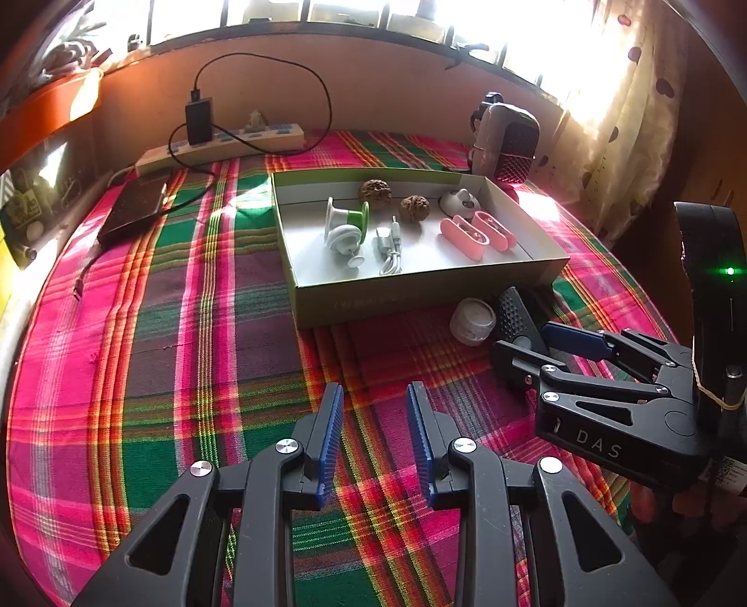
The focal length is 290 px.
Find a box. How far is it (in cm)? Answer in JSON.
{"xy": [327, 292], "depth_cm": 14.5}
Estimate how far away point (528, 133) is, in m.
0.304
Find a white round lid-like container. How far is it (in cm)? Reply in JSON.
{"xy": [473, 321], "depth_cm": 16.7}
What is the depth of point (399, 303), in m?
0.176
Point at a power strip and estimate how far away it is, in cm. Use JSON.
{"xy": [278, 137], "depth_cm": 32.8}
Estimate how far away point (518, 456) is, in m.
0.133
